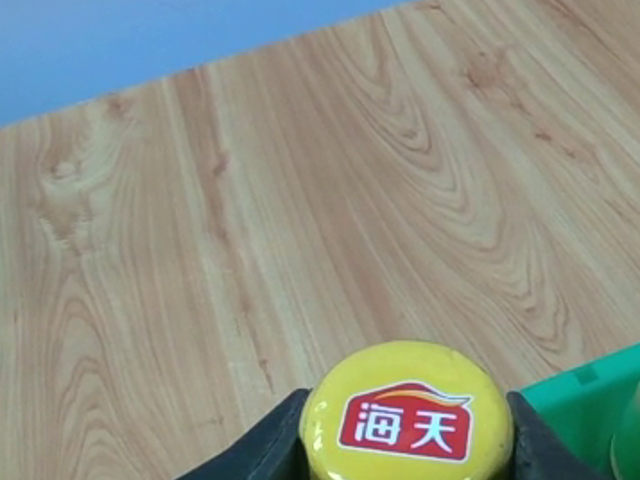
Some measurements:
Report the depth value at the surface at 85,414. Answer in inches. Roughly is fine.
15 in
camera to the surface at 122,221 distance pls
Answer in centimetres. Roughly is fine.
46 cm
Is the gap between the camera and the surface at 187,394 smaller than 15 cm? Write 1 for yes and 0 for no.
0
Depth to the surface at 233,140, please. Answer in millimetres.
491 mm
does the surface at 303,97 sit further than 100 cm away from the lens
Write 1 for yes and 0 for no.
0
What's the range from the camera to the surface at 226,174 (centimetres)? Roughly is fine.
47 cm
